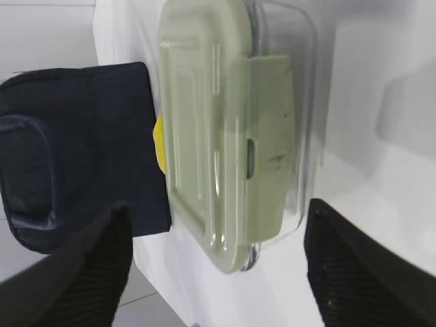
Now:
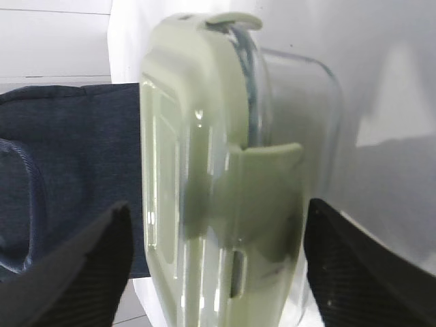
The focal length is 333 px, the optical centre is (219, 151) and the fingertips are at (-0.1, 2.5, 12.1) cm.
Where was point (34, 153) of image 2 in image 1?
[49, 126]
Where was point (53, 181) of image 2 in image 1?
[67, 150]
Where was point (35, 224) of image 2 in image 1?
[56, 184]
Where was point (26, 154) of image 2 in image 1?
[42, 127]
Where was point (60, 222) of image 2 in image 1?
[76, 187]
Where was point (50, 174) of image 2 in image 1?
[64, 143]
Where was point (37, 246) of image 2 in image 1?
[58, 205]
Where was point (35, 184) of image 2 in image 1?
[53, 151]
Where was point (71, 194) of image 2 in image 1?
[83, 161]
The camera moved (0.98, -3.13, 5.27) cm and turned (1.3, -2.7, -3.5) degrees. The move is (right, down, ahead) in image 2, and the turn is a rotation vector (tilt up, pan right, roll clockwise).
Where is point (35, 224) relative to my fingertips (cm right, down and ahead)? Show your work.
In image 1: (56, 184)
Lens distortion: small
With the camera's turn undone = (56, 184) rotated by (-1.3, 2.7, 3.5) degrees = (73, 181)
Parallax in y = 181 − 224 = -43 px
Pixels from centre = 181 − 151 = 30 px
Depth = (focal length × move down − pixels from centre × move ahead) ÷ parallax = (333 × (-3.13) − 30 × 5.27) ÷ (-43) = (-1042.29 − 158.1) ÷ (-43) = -1200.39 ÷ (-43) = 27.9 cm
Right of the camera ≈ -15.2 cm
Down from the camera ≈ 6.1 cm
Offset = (right, down, depth) − fingertips = (-15.2, 6.1, 27.9) − (-0.1, 2.5, 12.1) = (-15.1, 3.6, 15.8) cm
If I closed now, would that point be between the fingertips? no
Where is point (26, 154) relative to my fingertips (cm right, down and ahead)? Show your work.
In image 1: (42, 127)
Lens distortion: small
With the camera's turn undone = (42, 127) rotated by (-1.3, 2.7, 3.5) degrees = (63, 125)
Parallax in x = 63 − 26 = 37 px
Pixels from centre = 63 − 219 = -156 px
Depth = (focal length × move right − pixels from centre × move ahead) ÷ parallax = (333 × 0.98 − (-156) × 5.27) ÷ 37 = (326.34 − (-822.12)) ÷ 37 = 1148.46 ÷ 37 = 31.0 cm
Right of the camera ≈ -17.7 cm
Down from the camera ≈ 0.3 cm
Offset = (right, down, depth) − fingertips = (-17.7, 0.3, 31.0) − (-0.1, 2.5, 12.1) = (-17.6, -2.2, 18.9) cm
If I closed now, would that point be between the fingertips? no
